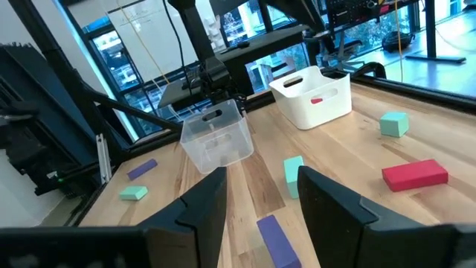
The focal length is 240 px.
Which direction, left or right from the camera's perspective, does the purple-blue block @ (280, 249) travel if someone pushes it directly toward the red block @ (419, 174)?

Right.

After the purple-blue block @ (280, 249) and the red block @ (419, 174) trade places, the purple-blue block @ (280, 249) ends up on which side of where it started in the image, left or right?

Right.

